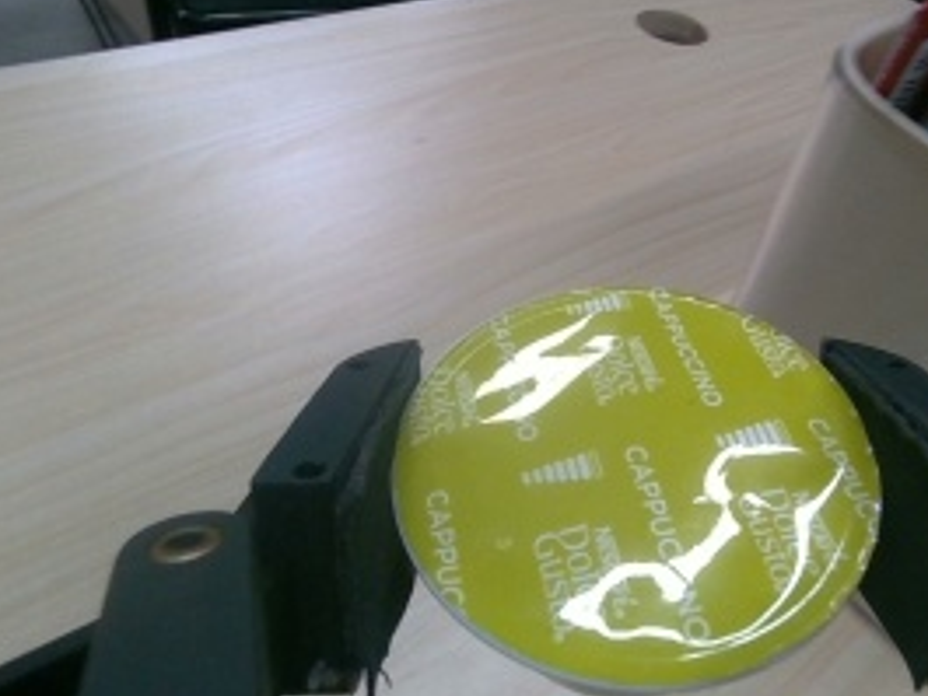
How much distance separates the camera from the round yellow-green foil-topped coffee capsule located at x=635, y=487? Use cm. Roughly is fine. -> Approximately 8 cm.
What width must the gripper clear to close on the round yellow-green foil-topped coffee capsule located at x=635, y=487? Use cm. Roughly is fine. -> About 5 cm across.
